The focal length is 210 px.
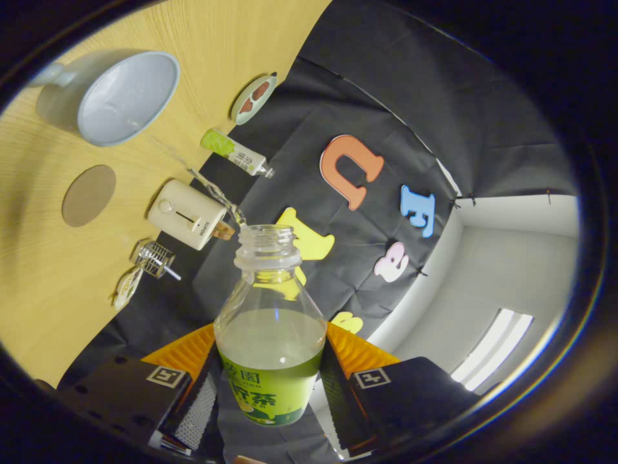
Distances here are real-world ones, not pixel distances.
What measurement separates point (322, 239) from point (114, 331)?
1155mm

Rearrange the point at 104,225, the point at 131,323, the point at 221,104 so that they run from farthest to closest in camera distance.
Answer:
the point at 131,323, the point at 221,104, the point at 104,225

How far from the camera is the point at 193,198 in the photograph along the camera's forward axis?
0.393 metres

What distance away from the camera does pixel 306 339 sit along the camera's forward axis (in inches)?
3.55

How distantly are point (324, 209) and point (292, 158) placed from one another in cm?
25.4

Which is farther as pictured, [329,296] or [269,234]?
[329,296]

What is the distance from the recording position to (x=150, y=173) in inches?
13.41

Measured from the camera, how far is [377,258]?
994mm

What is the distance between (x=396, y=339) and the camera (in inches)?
54.31

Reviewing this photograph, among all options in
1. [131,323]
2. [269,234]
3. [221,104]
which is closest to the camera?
[269,234]

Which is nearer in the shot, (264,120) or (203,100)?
(203,100)

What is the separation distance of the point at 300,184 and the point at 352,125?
0.385 m

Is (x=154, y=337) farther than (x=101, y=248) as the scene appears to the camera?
Yes

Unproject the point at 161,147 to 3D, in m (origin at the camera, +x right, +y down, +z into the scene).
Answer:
(-0.299, -0.212, 0.318)

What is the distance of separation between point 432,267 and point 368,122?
115.8 cm

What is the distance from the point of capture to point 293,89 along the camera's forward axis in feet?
2.055

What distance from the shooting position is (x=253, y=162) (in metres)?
0.453

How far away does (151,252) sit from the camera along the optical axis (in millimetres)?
473

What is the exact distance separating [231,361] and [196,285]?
74.0cm

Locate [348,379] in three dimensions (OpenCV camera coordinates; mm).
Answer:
(21, 73, 67)

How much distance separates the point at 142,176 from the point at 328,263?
2.543 ft

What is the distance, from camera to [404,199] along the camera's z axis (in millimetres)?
968

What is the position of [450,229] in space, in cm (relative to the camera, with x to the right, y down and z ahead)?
(110.2, -3.2, 130.6)
